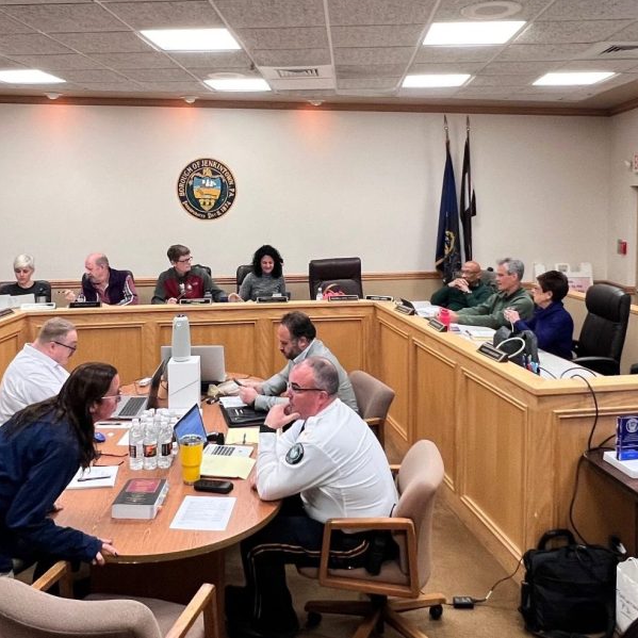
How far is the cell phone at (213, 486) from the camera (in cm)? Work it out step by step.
Opposite edges: (192, 484), (234, 488)
Actual size parallel to the image plane ≈ 16.1 cm
Size in pixels = √((234 − 192)² + (488 − 484)²) = 42 px
Focal length ≈ 710 px
Distance = focal length × actual size ÷ size in pixels = 710 × 16.1 ÷ 42 = 272.2 cm
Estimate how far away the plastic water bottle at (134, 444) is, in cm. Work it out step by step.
Opposite edges: (134, 418), (136, 470)
Actual size parallel to the image plane ≈ 21.9 cm
Size in pixels = √((136 − 134)² + (470 − 418)²) = 52 px
Distance = focal length × actual size ÷ size in pixels = 710 × 21.9 ÷ 52 = 299.0 cm
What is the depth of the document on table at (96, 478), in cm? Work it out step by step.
Opposite edges: (66, 488), (118, 465)
Actual size parallel to the image plane ≈ 22.6 cm
Size in pixels = √((118 − 66)² + (488 − 465)²) = 57 px
Distance = focal length × actual size ÷ size in pixels = 710 × 22.6 ÷ 57 = 281.5 cm
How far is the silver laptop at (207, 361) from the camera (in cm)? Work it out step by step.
Opposite edges: (160, 356), (225, 356)
Actual size parallel to the image plane ≈ 37.6 cm
Size in pixels = 225 − 160 = 65 px
Distance = focal length × actual size ÷ size in pixels = 710 × 37.6 ÷ 65 = 410.7 cm
